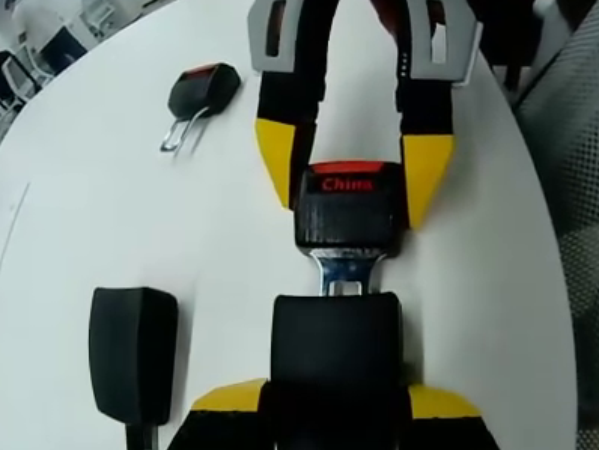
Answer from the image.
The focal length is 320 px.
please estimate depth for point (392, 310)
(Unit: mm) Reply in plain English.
In camera coordinates, point (392, 310) has a depth of 113 mm.
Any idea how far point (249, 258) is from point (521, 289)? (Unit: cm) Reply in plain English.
Point (249, 258) and point (521, 289) are 13.6 cm apart.
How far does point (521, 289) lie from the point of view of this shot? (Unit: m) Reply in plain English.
Point (521, 289) appears at a camera distance of 0.119 m.
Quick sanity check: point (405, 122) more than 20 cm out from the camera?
no
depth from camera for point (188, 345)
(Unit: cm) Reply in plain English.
Relative to the camera, point (188, 345) sits at a depth of 15.2 cm.
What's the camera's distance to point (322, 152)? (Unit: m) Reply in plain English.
Point (322, 152) lies at roughly 0.183 m from the camera.
